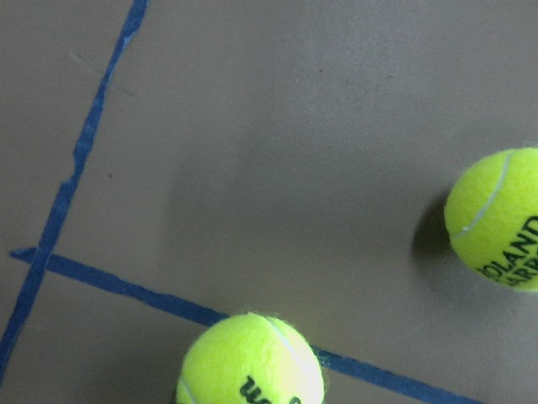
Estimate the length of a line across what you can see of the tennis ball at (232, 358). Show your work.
Real span ≈ 6.0 cm
Opposite edges: (184, 358), (316, 358)
Span in the image = 316 - 184 = 132 px
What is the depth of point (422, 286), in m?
0.221
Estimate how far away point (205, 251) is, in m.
0.224
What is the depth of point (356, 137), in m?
0.228
